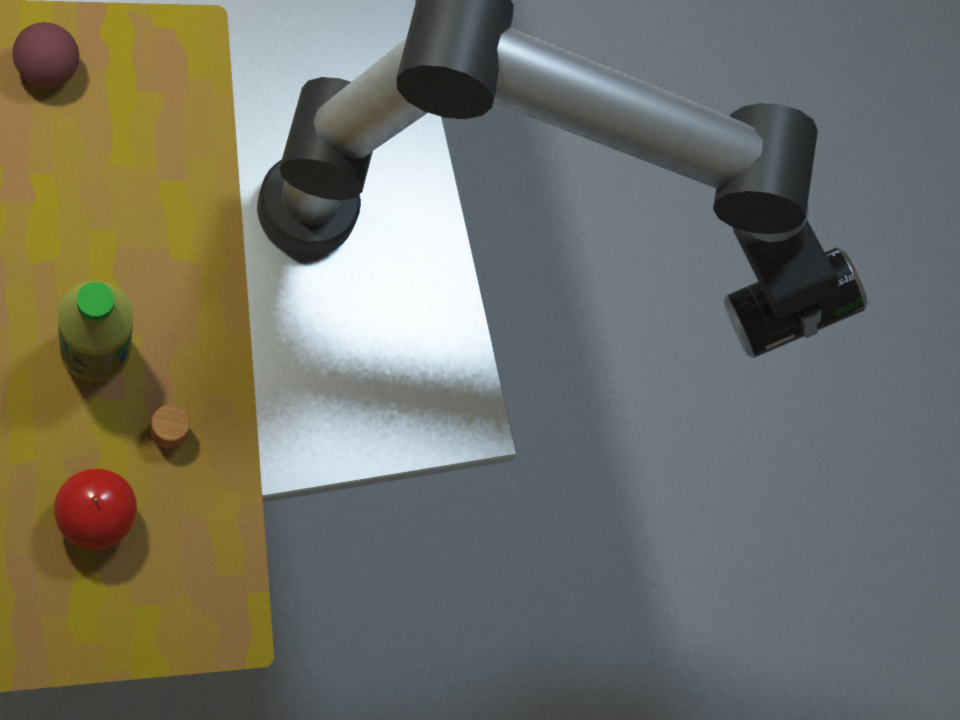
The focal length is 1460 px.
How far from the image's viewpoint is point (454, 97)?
1087 mm

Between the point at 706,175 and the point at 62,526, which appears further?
the point at 62,526

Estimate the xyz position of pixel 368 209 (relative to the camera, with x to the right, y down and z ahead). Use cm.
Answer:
(-11.1, -14.9, 144.9)

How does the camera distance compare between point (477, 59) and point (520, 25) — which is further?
point (520, 25)

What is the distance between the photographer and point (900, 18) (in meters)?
2.71

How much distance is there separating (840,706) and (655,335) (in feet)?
2.15

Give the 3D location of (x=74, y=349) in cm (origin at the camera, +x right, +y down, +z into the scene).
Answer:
(-34.7, -0.9, 125.1)

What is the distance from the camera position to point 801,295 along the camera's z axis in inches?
50.55

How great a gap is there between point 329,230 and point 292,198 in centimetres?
5.6

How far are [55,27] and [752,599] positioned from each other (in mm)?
1433

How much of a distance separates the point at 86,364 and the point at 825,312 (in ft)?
2.22

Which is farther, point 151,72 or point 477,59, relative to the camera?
point 151,72

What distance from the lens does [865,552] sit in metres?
2.38

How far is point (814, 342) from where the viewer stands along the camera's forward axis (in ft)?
8.11

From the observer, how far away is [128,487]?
126.6 cm

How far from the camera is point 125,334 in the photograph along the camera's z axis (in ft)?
4.10

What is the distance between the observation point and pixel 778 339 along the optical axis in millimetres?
1382
